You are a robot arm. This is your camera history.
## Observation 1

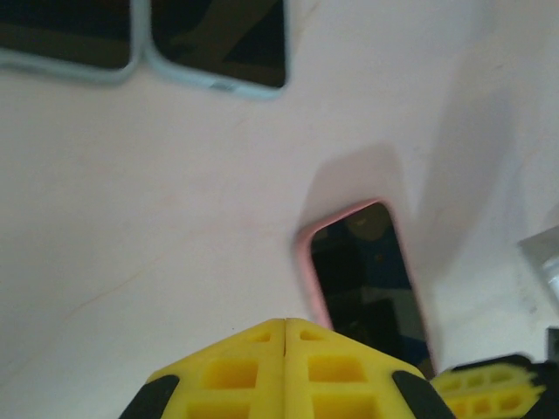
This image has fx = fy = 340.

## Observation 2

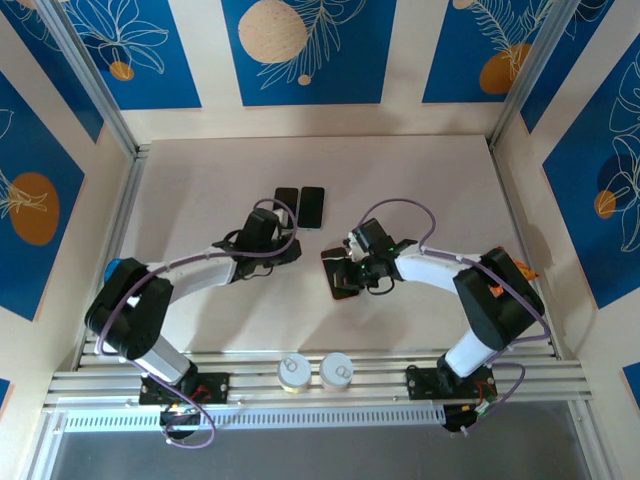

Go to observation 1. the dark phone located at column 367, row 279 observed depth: 7.8 inches
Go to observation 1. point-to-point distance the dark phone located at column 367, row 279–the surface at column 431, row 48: 7.8 inches
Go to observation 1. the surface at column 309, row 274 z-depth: 7.2 inches
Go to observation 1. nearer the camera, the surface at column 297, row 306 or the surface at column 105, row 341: the surface at column 105, row 341
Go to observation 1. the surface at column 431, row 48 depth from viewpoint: 10.7 inches
